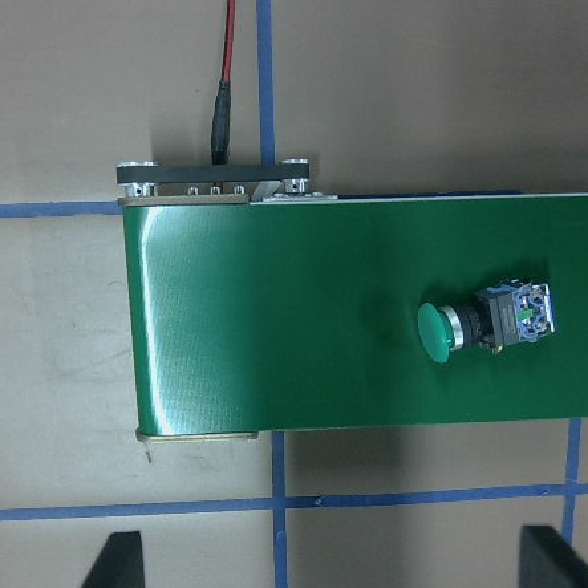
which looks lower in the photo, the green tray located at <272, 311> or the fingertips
the fingertips

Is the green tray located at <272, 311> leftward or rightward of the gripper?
left

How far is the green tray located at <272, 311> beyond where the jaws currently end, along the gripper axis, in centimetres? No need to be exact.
24 centimetres

